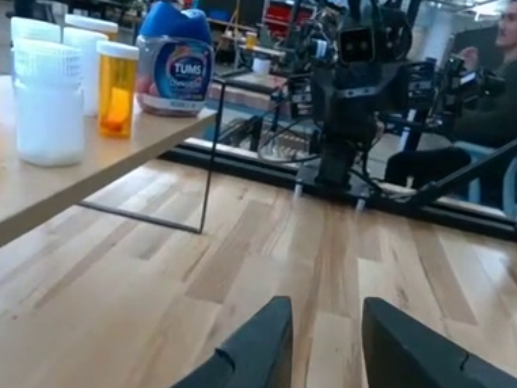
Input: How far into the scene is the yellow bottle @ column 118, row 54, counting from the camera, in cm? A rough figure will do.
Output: Estimated at 28 centimetres.
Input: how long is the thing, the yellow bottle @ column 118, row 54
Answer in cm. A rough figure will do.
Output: Looks like 6 centimetres.
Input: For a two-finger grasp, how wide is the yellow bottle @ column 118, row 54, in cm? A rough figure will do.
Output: Approximately 2 centimetres.
